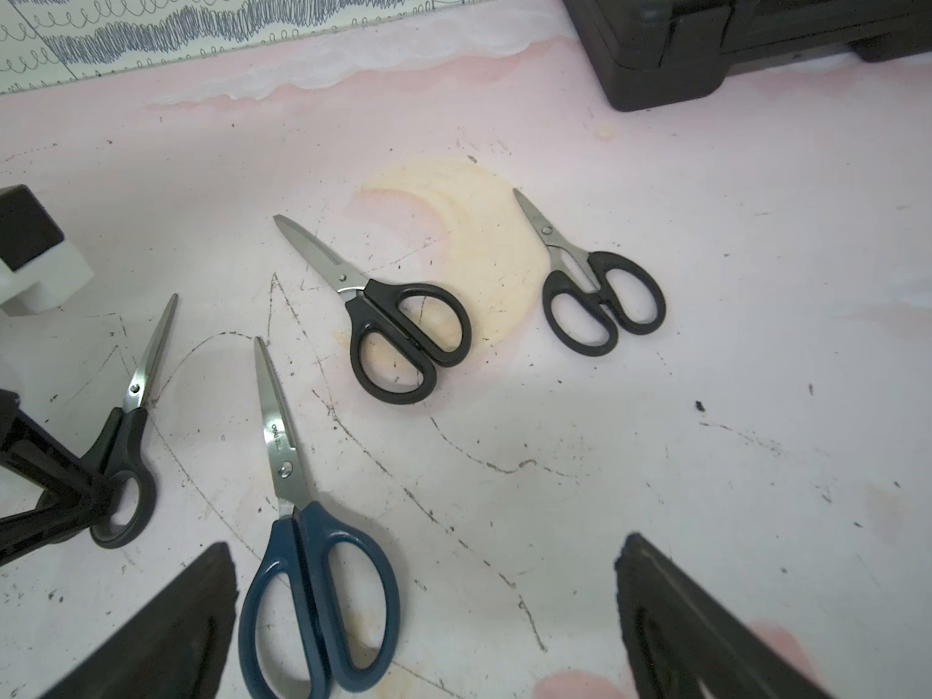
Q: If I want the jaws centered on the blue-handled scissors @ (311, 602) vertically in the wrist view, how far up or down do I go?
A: 85 mm down
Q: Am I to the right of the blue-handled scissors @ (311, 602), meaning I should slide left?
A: yes
